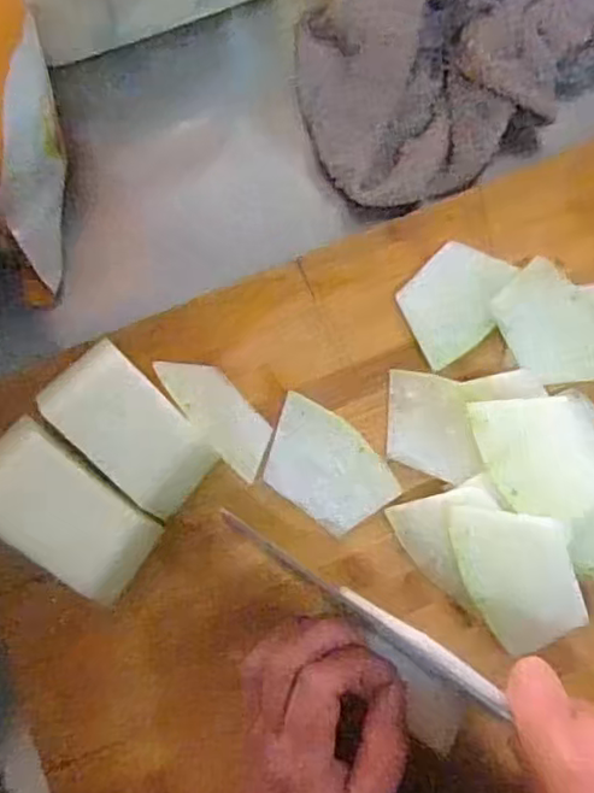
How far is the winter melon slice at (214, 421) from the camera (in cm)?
39.1
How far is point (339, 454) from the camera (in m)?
0.40
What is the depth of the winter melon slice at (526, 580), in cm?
37.6
